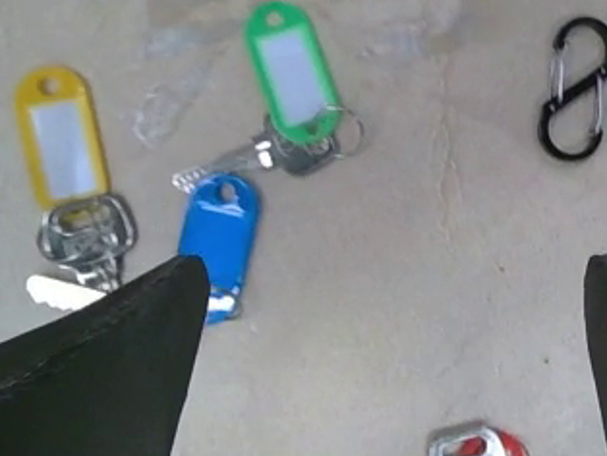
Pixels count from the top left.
The camera is separated from the spot at (472, 89) by 24.9 cm.
From the lens, the spot at (26, 397) is about 8.9 cm away.
In camera coordinates, the spot at (281, 445) has a depth of 25.4 cm.
The 3D distance between the spot at (250, 136) and the spot at (26, 397) comes to 17.0 cm.
The range from the camera to the spot at (250, 136) is 25.1 cm.
The direct distance between the spot at (352, 105) and the spot at (472, 89) works out to 4.1 cm.
Looking through the camera, the spot at (352, 105) is about 25.0 cm away.
